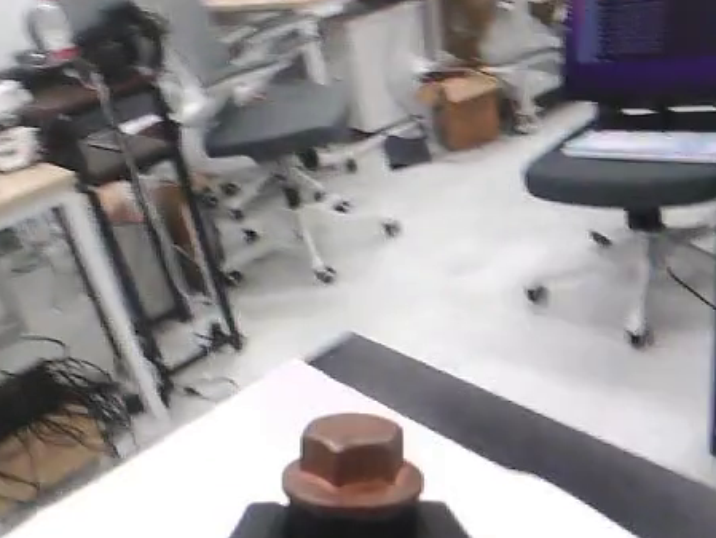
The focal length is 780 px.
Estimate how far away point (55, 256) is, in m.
3.319
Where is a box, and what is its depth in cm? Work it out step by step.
Location: (464, 101)
Endpoints: (455, 75), (475, 147)
Size in pixels = √((475 - 455)² + (147 - 75)²) = 75 px
True size ≈ 32.8 cm
Depth = focal length × true size / size in pixels = 780 × 32.8 / 75 = 341.1 cm
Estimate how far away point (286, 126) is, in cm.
243.8
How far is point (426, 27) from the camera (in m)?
3.592
